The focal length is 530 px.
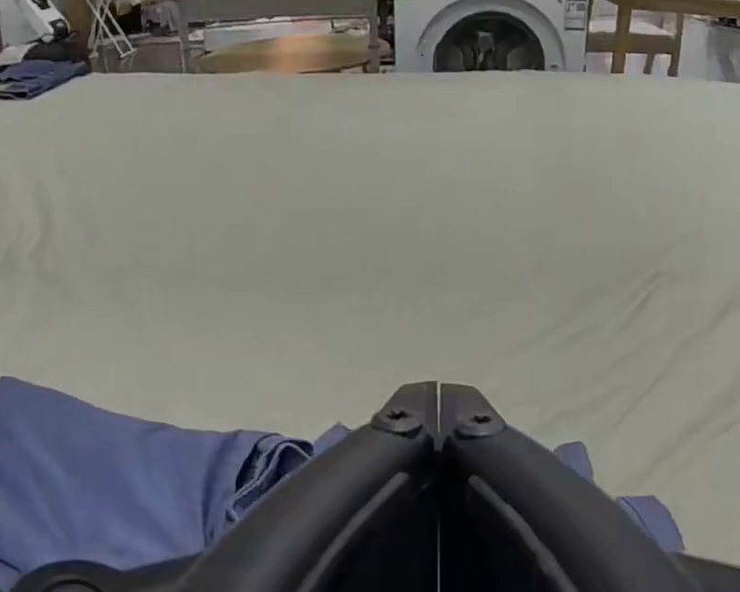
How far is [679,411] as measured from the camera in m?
0.317

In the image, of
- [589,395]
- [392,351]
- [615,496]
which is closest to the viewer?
[615,496]

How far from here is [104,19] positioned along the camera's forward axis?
4.048 m

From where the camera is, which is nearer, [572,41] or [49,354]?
[49,354]

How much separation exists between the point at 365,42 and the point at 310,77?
1032 millimetres

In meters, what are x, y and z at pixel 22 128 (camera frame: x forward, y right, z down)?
(0.852, -0.676, -0.271)

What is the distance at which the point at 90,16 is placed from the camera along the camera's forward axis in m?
3.894

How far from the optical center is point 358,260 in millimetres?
492

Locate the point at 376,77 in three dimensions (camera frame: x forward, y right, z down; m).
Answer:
(1.071, 0.008, -0.466)

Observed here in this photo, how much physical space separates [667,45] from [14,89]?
255.1cm

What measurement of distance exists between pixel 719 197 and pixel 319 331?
494 mm

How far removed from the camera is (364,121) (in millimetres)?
808

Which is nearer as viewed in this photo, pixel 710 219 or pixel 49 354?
pixel 49 354

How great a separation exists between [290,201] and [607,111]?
0.587m

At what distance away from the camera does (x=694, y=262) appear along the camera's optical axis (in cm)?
44.2

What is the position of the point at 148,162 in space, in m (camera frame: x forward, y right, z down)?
(0.704, -0.320, -0.173)

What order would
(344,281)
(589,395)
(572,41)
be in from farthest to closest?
(572,41)
(344,281)
(589,395)

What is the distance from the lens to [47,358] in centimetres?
38.9

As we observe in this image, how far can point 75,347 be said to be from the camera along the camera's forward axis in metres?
0.400

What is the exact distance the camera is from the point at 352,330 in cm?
41.6

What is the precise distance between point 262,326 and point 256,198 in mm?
232

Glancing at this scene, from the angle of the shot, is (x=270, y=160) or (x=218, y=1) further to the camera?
(x=218, y=1)

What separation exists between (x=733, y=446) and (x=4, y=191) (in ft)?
2.790
